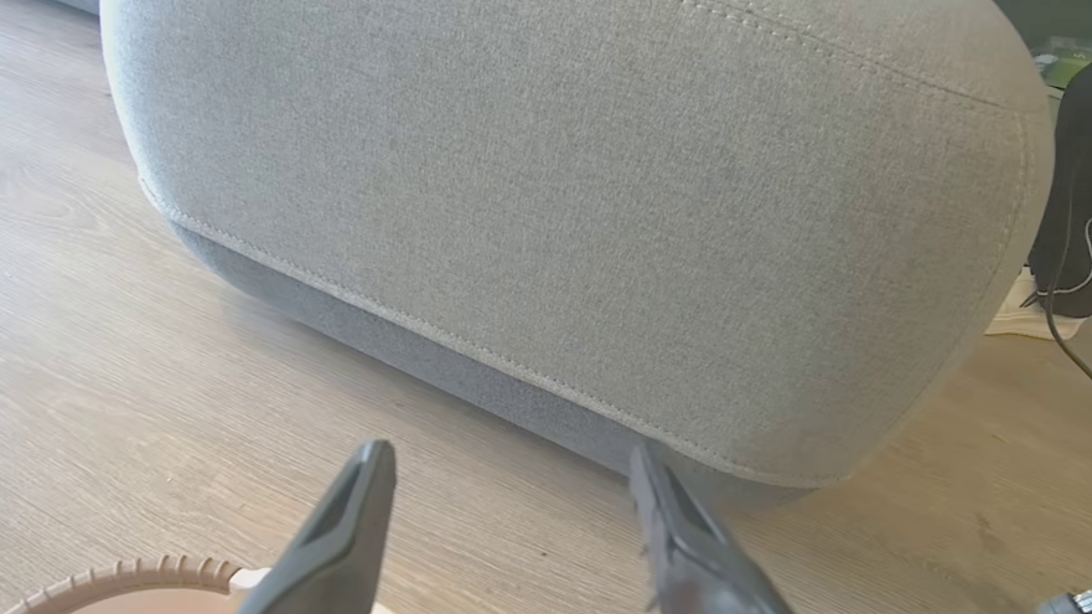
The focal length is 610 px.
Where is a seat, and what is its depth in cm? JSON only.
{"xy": [585, 180], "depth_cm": 30.6}
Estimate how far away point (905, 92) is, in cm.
25.4
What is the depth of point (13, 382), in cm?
45.6
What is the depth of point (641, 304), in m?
0.331
